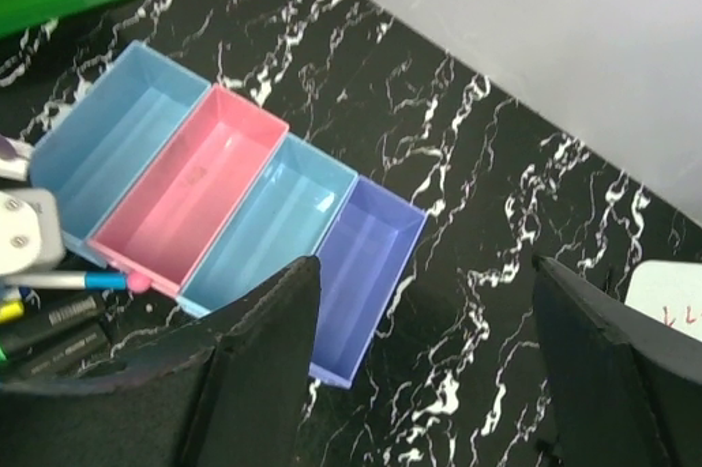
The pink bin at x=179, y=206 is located 16.0 inches from the end effector's fingertips.
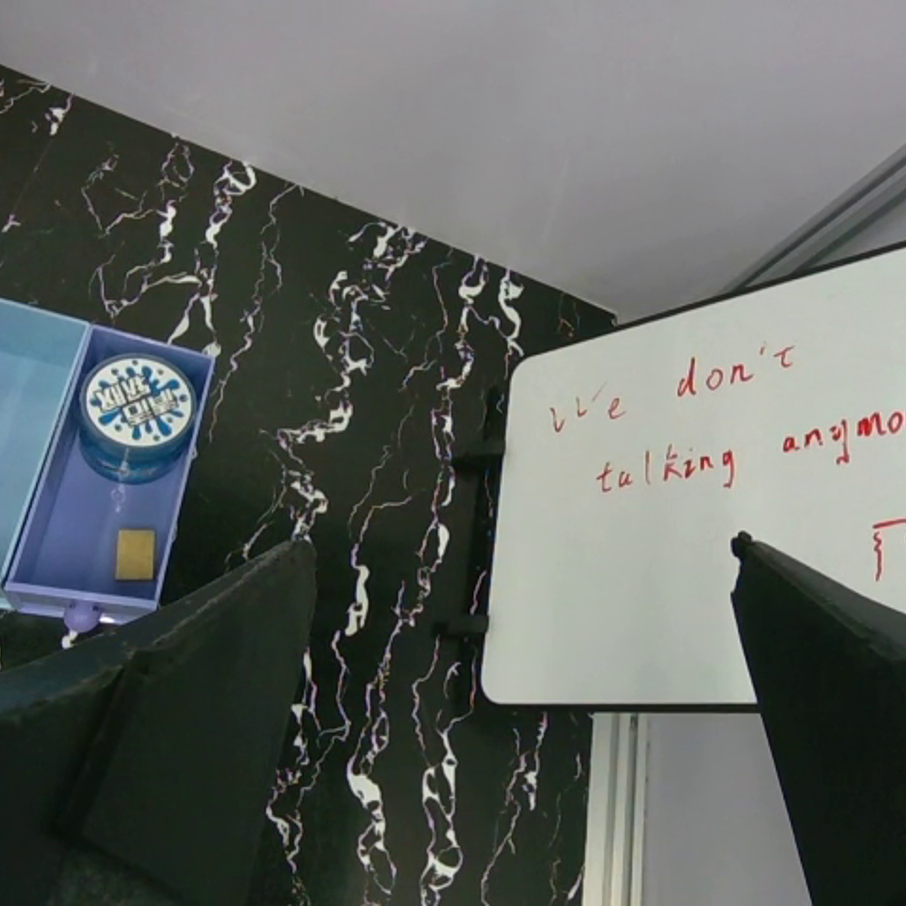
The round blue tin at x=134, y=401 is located 15.2 inches from the end effector's fingertips.
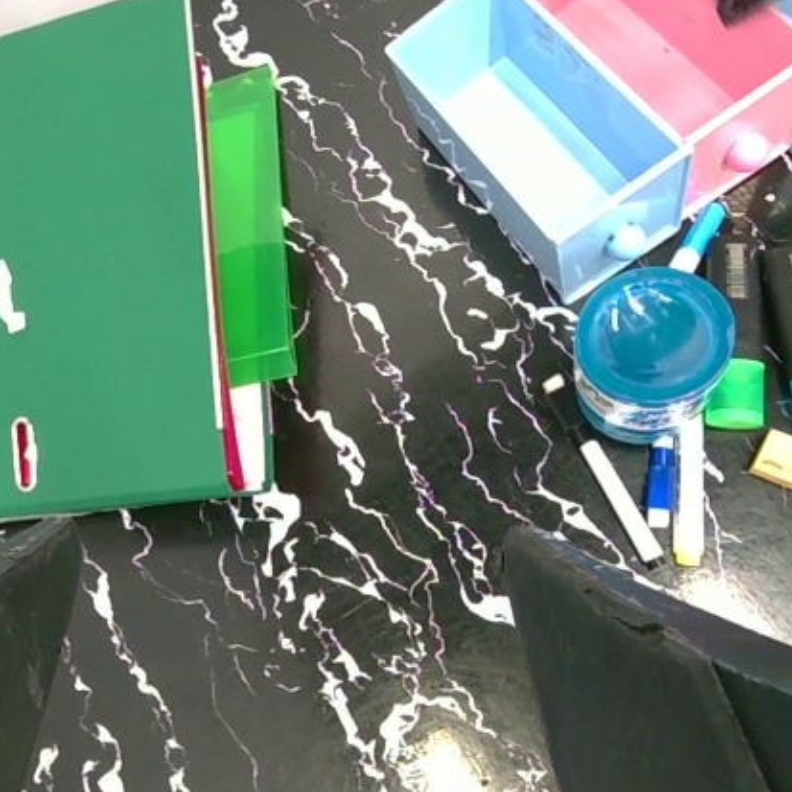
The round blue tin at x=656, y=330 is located 9.0 inches from the end effector's fingertips.
